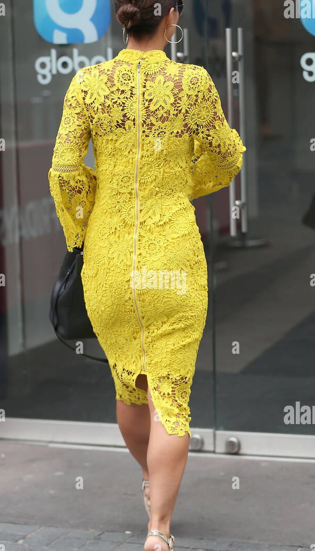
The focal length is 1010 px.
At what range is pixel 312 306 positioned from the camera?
4.72 meters

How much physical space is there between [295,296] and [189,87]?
65.8 inches

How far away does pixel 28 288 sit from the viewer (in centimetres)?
525

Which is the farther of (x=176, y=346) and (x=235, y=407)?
(x=235, y=407)

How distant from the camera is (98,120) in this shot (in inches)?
132

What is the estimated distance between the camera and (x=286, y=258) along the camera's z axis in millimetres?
4727

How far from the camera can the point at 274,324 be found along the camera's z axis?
4792 mm

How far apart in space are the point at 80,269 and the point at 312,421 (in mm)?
1650

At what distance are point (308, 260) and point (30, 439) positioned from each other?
174 centimetres

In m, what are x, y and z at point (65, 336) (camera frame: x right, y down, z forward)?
(-0.35, 0.23, 3.79)

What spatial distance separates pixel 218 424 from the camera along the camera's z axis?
16.1 ft

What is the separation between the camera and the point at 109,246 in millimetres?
3436

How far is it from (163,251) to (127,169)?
30 cm

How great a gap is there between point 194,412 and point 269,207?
3.51 ft

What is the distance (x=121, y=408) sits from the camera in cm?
374

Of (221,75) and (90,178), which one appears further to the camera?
(221,75)

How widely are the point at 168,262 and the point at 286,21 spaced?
5.58 feet

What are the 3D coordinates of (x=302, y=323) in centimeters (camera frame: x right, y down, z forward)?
(69, 23, 474)

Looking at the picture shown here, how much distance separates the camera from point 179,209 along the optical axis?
3.43 metres

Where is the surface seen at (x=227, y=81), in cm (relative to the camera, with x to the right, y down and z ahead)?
(32, -89, 466)
